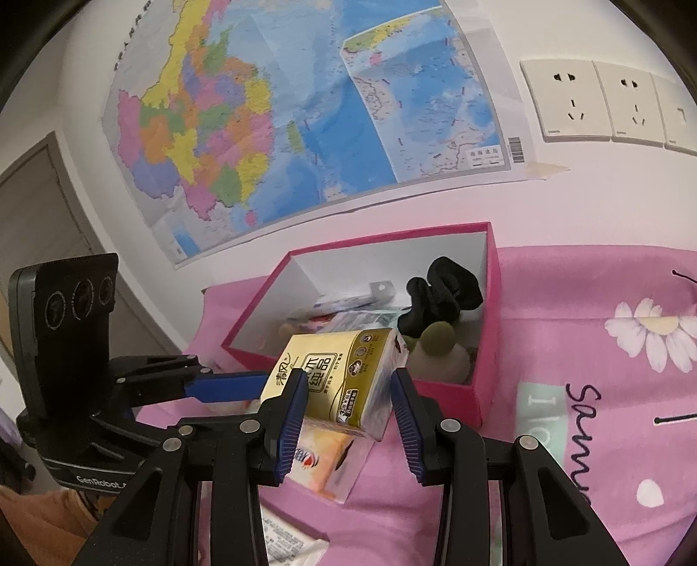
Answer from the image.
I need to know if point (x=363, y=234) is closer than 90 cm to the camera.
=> Yes
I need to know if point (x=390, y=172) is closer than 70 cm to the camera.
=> Yes
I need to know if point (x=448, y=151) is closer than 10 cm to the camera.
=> No
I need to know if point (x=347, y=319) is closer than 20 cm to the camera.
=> No
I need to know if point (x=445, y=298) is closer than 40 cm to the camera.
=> Yes
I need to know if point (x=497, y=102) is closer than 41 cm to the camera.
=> Yes
